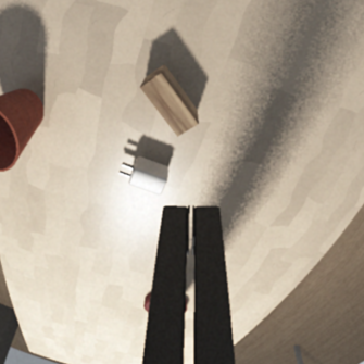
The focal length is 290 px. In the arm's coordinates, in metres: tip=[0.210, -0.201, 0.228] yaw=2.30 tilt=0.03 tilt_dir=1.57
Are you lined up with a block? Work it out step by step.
Block: pixel (170, 100)
Going straight down, the gripper lands at: (189, 77)
Error right in the picture ≈ -0.019 m
Error up in the picture ≈ -0.014 m
Picture right, in the arm's axes = (cos(yaw), sin(yaw)) = (cos(2.30), sin(2.30)) = (-0.666, 0.746)
Picture up, in the arm's axes = (-sin(yaw), cos(yaw)) = (-0.746, -0.666)
Move = error right * picture right + error up * picture up = -0.019 * (-0.666, 0.746) + (-0.014) * (-0.746, -0.666) = (0.023, -0.005) m
Goal = tip + move = (0.210, -0.201) + (0.023, -0.005) = (0.233, -0.206) m
Distance to move = sqrt(0.023^2 + (-0.005)^2) = 0.024 m
Lined up (within 0.02 m)? 0.024 >= 0.02, so no
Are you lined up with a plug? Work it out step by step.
Plug: pixel (147, 175)
Going straight down, the gripper lands at: (189, 77)
Error right in the picture ≈ -0.049 m
Error up in the picture ≈ -0.110 m
Picture right, in the arm's axes = (cos(yaw), sin(yaw)) = (cos(2.30), sin(2.30)) = (-0.666, 0.746)
Picture up, in the arm's axes = (-sin(yaw), cos(yaw)) = (-0.746, -0.666)
Move = error right * picture right + error up * picture up = -0.049 * (-0.666, 0.746) + (-0.110) * (-0.746, -0.666) = (0.115, 0.037) m
Goal = tip + move = (0.210, -0.201) + (0.115, 0.037) = (0.325, -0.164) m
Distance to move = sqrt(0.115^2 + 0.037^2) = 0.121 m
Lined up (within 0.02 m)? 0.121 >= 0.02, so no
